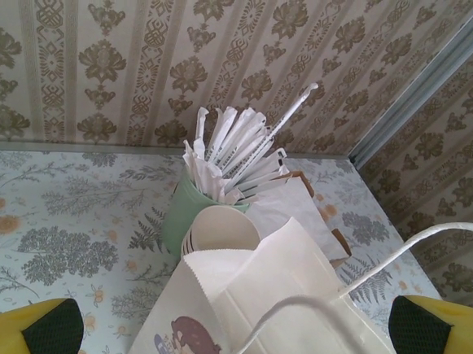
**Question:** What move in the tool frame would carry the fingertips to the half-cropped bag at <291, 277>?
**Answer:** Right: 4.7 cm / down: 9.5 cm / forward: 12.7 cm

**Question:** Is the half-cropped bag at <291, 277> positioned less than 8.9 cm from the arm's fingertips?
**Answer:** No

